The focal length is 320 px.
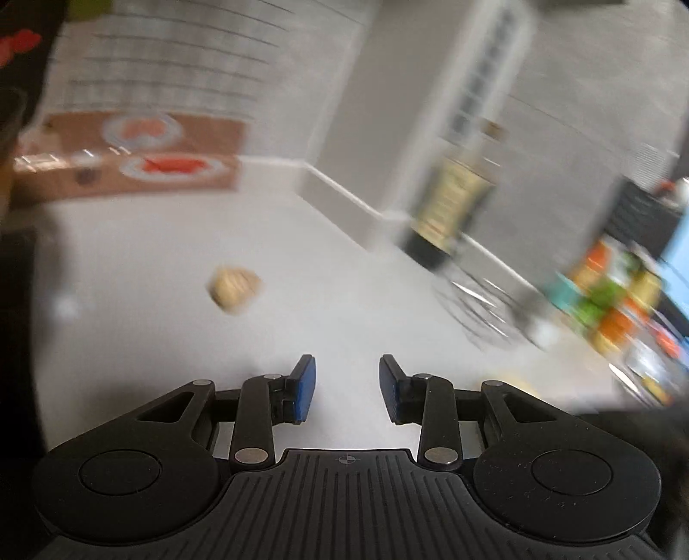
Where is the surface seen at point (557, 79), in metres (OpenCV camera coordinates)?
(0.376, -0.361, 0.386)

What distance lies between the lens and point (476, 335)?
1.349 ft

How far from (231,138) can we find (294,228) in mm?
174

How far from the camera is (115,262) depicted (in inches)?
10.32

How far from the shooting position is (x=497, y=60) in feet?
1.31

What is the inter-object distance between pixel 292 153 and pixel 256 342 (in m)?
0.39

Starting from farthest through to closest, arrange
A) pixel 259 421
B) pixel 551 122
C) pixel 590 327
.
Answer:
1. pixel 590 327
2. pixel 551 122
3. pixel 259 421

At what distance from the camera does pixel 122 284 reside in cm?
24.7

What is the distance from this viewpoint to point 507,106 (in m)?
0.47

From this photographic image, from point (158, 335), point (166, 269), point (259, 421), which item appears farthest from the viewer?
point (166, 269)

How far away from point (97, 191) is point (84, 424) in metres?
0.32

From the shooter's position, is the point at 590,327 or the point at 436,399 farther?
the point at 590,327

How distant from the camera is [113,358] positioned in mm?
190

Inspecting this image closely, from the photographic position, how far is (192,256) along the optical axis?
322 millimetres

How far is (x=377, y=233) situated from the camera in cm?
48.6

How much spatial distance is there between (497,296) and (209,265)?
0.47 metres

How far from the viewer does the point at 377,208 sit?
48.0 cm

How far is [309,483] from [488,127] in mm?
508

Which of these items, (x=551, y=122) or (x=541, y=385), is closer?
(x=541, y=385)

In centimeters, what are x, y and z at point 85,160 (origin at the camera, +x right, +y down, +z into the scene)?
(-32.7, -15.6, 28.6)

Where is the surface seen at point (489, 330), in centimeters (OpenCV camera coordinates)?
(21.4, 6.8, 43.6)

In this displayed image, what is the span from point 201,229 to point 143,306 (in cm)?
15.4

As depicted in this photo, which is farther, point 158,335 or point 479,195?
point 479,195
